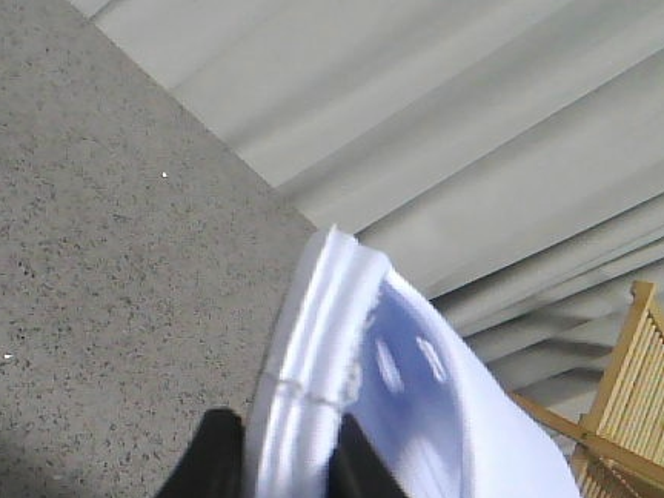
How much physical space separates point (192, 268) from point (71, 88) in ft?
0.493

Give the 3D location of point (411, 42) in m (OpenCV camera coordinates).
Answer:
(0.068, -0.178, 0.663)

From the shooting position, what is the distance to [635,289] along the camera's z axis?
0.971 metres

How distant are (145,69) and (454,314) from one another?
1.955ft

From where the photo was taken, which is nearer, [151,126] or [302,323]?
[302,323]

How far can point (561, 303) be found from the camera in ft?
3.617

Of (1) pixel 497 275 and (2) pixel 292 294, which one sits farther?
(1) pixel 497 275

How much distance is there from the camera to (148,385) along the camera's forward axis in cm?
44.3

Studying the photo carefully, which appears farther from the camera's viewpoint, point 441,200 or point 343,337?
point 441,200

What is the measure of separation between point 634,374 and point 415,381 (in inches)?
35.97

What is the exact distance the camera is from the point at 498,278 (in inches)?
40.70

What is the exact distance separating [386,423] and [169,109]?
0.516 meters

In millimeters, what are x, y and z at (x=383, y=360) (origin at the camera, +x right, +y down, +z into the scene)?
(10, 22, 153)

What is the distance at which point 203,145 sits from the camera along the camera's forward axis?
2.151 ft

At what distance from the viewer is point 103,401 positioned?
40.3cm

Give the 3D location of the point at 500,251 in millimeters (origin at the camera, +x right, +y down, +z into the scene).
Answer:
(201, 3, 929)

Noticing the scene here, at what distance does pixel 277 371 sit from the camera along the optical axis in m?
0.107

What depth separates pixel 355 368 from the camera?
0.116 m

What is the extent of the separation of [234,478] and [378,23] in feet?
1.986

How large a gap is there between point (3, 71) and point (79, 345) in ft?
0.577

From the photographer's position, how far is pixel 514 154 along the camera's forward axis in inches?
32.61

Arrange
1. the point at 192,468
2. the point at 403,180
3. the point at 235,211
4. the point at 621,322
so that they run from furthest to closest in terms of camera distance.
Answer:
the point at 621,322 > the point at 403,180 > the point at 235,211 > the point at 192,468

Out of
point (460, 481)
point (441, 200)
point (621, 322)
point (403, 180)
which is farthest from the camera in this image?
point (621, 322)
